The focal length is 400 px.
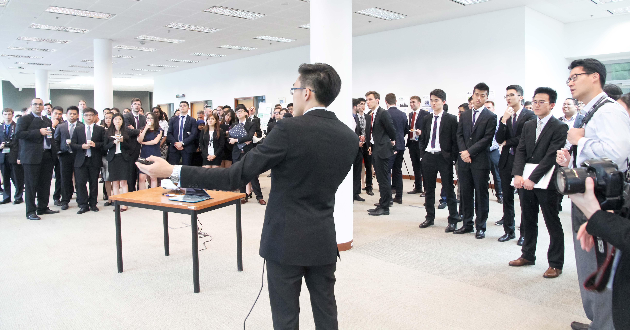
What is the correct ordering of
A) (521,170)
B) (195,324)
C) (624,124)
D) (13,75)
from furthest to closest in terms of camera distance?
(13,75)
(521,170)
(195,324)
(624,124)

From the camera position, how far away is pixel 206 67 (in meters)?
16.7

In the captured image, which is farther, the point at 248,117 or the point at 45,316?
the point at 248,117

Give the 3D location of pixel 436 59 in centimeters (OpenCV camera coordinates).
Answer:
(284, -247, 939)

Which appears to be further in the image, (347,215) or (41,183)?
(41,183)

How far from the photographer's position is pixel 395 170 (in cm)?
713

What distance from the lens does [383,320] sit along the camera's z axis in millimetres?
2641

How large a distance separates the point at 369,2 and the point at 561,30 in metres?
4.73

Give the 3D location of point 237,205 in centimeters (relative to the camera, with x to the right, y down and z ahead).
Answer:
(-67, 35, 348)

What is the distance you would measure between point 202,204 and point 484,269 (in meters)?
2.51

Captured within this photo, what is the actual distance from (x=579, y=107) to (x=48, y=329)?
7.03 metres

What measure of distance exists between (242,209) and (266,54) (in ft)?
29.1

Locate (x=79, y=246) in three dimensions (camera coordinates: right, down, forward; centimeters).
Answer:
(-256, 89, 437)

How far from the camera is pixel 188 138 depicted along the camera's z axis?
7.05 m

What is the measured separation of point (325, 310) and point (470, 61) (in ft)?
27.4

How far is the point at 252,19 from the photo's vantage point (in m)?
9.38

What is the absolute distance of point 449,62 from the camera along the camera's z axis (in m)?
9.18

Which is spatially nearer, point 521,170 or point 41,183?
point 521,170

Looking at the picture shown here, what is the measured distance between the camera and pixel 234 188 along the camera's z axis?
1.62 m

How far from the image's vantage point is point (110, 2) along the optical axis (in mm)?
8008

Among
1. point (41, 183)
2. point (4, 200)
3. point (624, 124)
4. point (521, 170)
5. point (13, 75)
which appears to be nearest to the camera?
point (624, 124)

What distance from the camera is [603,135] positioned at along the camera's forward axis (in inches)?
81.0

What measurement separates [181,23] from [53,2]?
8.67 feet
